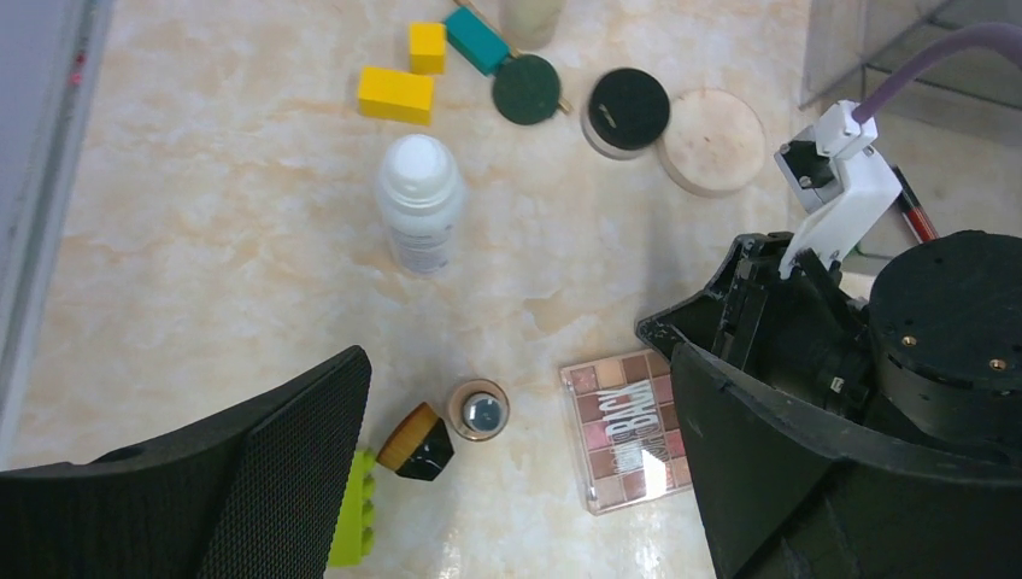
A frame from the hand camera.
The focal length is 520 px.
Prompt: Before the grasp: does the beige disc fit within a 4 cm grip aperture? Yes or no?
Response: No.

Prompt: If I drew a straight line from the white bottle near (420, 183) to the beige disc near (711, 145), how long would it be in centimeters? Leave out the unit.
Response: 27.4

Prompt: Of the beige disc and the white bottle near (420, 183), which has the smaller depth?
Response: white bottle

